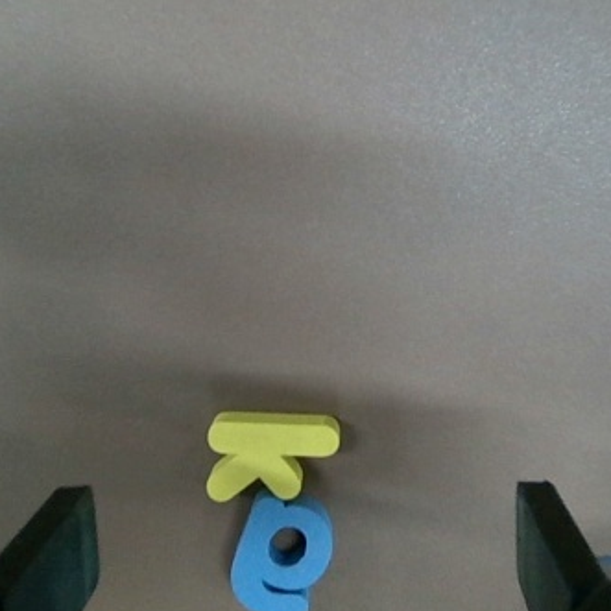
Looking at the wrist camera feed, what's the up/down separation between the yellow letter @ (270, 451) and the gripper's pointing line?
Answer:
Up: 0.2 centimeters
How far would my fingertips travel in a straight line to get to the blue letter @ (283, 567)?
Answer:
3.8 centimeters
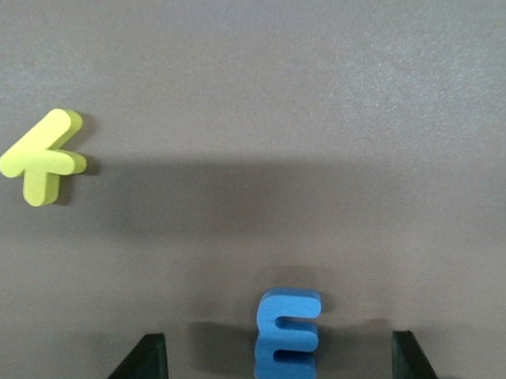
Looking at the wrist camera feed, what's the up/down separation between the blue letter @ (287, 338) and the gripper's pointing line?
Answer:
Up: 0.8 centimeters
